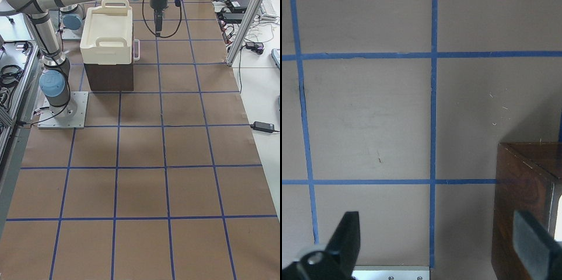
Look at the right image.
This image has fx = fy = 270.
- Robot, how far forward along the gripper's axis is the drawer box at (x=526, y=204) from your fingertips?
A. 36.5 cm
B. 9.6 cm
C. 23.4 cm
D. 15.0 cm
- C
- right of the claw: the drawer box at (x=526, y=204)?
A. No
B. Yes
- B
